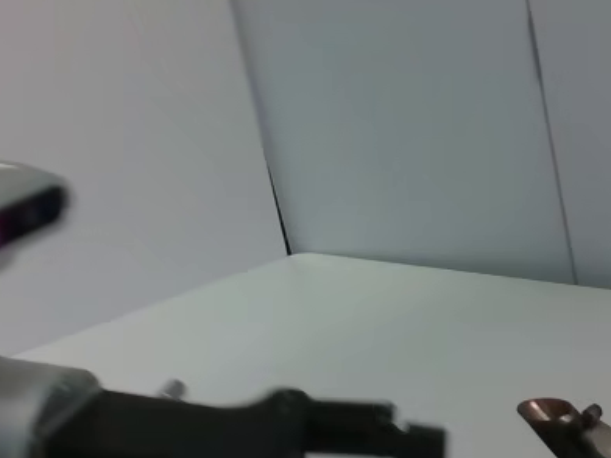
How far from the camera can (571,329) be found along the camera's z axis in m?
0.617

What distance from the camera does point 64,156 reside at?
0.866m

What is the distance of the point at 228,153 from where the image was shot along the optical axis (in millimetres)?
962

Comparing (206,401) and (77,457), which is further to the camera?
(206,401)

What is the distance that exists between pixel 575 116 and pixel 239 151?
40.1 cm

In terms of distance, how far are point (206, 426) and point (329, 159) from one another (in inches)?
23.08

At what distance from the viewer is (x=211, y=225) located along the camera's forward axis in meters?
0.959

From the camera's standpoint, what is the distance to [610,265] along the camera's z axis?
0.681 m

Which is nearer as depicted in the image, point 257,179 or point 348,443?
point 348,443

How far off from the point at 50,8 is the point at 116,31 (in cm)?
6.3

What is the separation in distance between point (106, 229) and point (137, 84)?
0.459ft

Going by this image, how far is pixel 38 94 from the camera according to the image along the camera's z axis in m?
0.848

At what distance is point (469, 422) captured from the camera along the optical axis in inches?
20.15

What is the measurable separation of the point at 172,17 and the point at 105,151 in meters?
0.145

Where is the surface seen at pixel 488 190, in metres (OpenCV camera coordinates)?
(0.147, -0.031, 0.755)

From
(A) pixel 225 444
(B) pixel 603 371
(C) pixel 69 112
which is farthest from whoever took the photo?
(C) pixel 69 112

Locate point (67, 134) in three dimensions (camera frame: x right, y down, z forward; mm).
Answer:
(-215, -85, 866)

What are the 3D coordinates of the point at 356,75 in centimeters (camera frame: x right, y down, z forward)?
(4.5, -13.7, 84.1)

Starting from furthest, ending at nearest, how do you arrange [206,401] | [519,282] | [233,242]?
[233,242] > [519,282] > [206,401]

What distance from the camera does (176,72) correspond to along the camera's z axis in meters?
0.922

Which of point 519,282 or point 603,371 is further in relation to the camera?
point 519,282

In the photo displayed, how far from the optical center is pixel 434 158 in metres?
0.793

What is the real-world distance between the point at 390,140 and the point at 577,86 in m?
0.212
